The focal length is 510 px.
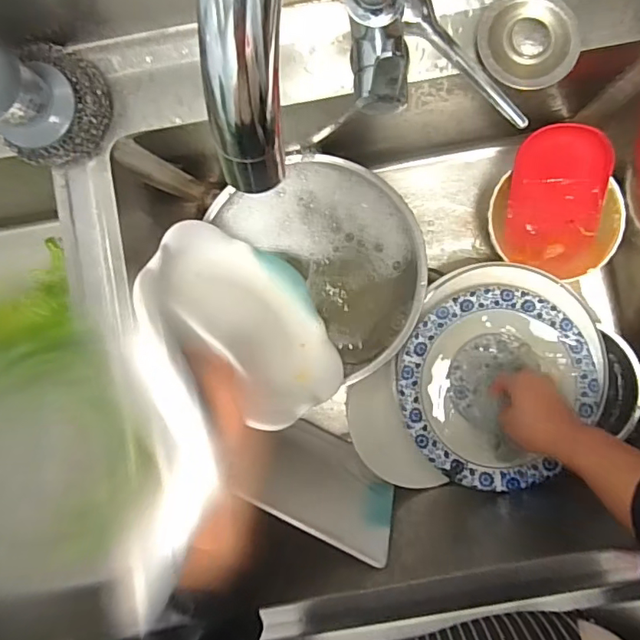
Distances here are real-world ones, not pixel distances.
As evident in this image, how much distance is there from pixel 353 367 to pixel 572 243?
291 mm

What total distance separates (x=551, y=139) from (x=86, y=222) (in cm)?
47.2

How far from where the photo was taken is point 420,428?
0.565 m

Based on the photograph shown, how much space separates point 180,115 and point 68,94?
85mm

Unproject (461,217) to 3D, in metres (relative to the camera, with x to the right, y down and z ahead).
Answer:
(0.187, -0.136, 0.649)

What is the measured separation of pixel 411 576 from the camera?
1.503 ft

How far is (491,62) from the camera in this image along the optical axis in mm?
388

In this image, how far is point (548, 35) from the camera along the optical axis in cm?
38.0

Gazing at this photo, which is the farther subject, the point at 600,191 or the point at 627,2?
the point at 600,191

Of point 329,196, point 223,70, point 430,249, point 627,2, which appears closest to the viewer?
point 223,70

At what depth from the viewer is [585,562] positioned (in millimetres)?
389

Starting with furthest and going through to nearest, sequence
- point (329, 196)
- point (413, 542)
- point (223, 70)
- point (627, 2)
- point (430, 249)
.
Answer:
point (430, 249) → point (329, 196) → point (413, 542) → point (627, 2) → point (223, 70)

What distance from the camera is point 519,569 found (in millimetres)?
411

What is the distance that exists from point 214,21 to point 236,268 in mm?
421

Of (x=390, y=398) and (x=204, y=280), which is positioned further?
(x=390, y=398)

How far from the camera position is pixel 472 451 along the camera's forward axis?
22.18 inches

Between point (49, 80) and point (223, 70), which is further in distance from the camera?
point (49, 80)

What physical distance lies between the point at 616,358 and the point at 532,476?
6.90 inches

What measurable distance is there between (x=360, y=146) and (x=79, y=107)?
1.009 ft

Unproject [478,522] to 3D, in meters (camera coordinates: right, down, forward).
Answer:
(0.168, 0.208, 0.543)

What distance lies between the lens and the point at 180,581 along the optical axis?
0.339 m

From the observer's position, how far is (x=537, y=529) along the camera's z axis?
1.756 ft

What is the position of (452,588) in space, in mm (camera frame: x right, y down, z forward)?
(109, 212, 425)
